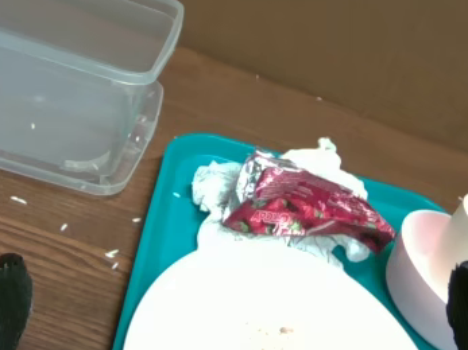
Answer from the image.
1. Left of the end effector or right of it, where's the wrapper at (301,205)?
Right.
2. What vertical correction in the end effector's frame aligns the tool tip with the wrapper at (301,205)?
Down: 13.1 cm.
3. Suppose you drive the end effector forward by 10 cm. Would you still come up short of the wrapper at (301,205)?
Yes.
